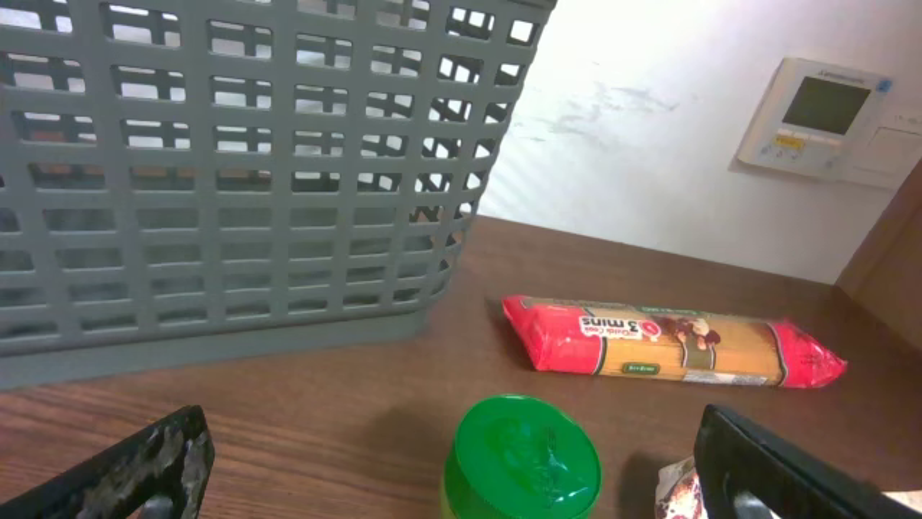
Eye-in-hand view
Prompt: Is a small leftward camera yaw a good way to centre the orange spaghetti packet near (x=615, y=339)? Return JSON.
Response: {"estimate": "no"}

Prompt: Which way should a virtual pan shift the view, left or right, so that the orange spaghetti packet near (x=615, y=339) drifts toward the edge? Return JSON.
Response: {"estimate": "left"}

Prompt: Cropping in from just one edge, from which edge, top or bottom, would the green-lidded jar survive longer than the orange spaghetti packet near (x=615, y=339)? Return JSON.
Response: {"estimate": "top"}

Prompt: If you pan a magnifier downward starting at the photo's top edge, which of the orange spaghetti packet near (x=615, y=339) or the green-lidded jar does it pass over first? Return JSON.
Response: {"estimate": "the orange spaghetti packet"}

